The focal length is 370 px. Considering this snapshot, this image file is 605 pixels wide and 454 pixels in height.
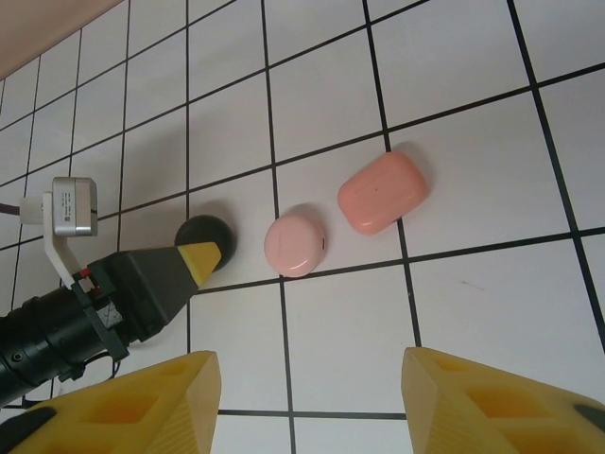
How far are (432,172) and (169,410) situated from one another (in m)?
0.240

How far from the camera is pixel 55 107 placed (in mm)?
521

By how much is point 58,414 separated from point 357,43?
0.324 metres

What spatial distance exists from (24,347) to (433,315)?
26.9 cm

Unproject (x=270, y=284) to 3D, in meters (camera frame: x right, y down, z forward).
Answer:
(-0.026, 0.043, 0.305)

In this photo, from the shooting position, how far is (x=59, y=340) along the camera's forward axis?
0.815ft

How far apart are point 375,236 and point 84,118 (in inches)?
16.67

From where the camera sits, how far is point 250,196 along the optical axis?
33.2cm

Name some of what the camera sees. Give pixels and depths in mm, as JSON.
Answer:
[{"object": "black case", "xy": [194, 230], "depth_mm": 317}, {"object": "pink case", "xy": [295, 244], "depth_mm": 279}]

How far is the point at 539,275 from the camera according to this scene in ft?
0.726

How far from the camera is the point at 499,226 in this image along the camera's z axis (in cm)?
23.7

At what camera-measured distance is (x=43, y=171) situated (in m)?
0.502

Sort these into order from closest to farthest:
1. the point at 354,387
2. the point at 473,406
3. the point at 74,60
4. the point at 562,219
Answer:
the point at 473,406
the point at 562,219
the point at 354,387
the point at 74,60

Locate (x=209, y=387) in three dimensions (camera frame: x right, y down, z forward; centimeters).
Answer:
(-2.1, 3.6, 8.6)

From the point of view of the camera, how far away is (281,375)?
285 millimetres

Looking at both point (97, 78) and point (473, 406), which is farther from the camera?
point (97, 78)

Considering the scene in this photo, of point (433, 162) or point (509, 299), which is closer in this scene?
point (509, 299)

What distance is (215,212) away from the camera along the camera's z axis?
34.8 cm
